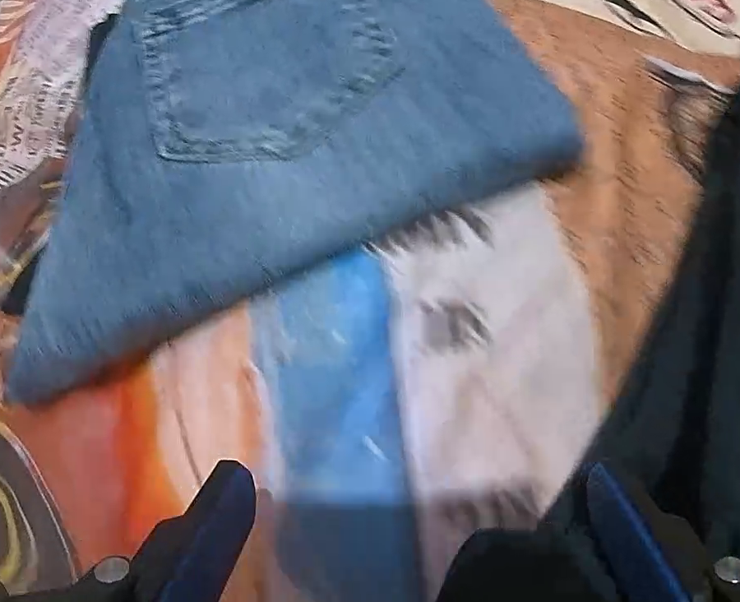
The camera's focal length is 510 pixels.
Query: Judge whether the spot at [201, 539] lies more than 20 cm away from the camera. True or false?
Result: false
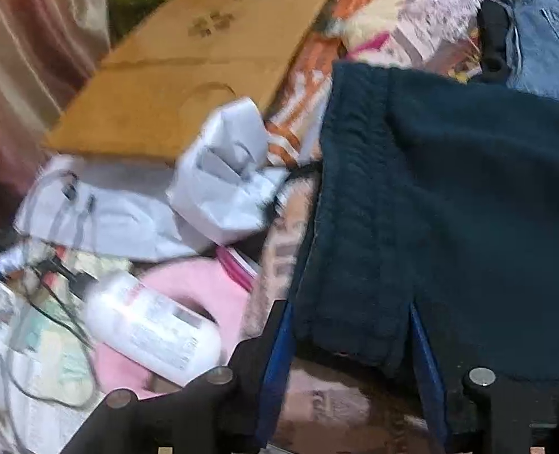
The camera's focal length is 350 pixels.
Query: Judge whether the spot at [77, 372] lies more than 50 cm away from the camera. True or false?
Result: false
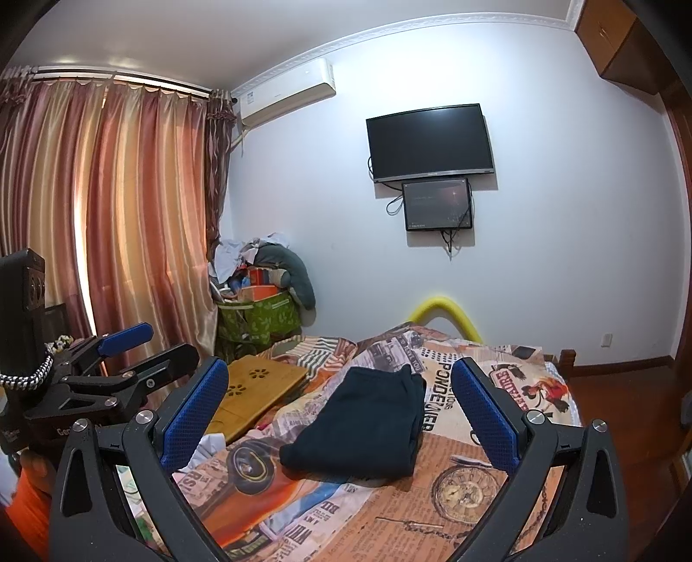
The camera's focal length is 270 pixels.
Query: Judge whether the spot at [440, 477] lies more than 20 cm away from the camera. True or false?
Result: true
